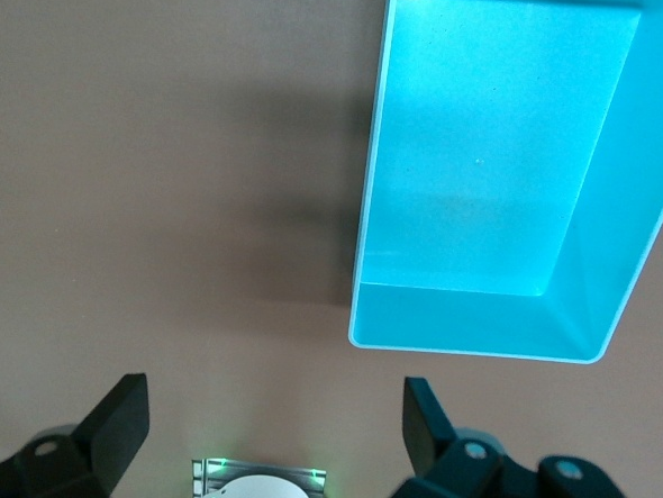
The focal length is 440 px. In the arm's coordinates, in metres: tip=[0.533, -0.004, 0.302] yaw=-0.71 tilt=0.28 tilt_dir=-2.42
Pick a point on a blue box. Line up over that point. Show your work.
Blue box: pixel (514, 195)
Spot straight below the gripper: (306, 172)
Gap right in the image ≈ 0.217 m
Gap up in the image ≈ -0.025 m
Image right, in the arm's axes = (cos(yaw), sin(yaw)) = (cos(-0.71), sin(-0.71)) = (0.758, -0.652)
Image up, in the arm's axes = (-sin(yaw), cos(yaw)) = (0.652, 0.758)
Move = gap right · image right + gap up · image up = 0.217 · (0.758, -0.652) + (-0.025) · (0.652, 0.758) = (0.148, -0.160) m
Target = tip + move = (0.533, -0.004) + (0.148, -0.160) = (0.681, -0.164) m
Length of the move = √(0.148² + (-0.160)²) = 0.218 m
Lined up to begin with (within 0.02 m)? 0.218 ≥ 0.02, so no
